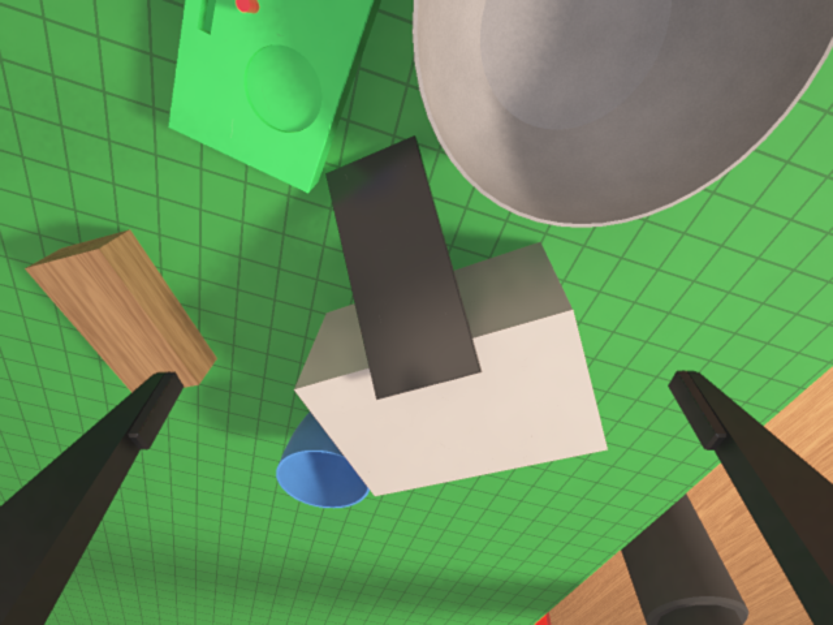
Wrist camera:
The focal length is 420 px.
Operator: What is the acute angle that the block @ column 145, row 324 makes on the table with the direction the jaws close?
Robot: 76°
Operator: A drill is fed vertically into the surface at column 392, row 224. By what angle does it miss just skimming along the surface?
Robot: 47°
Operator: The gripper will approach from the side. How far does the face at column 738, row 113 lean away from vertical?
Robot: 12°
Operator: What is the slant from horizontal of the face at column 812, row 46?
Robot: 88°
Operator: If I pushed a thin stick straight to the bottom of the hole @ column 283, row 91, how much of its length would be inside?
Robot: 0.3 centimetres
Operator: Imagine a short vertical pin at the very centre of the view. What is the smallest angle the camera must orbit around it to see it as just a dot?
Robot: 34°
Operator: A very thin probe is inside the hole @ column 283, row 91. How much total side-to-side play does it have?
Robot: 3.1 centimetres
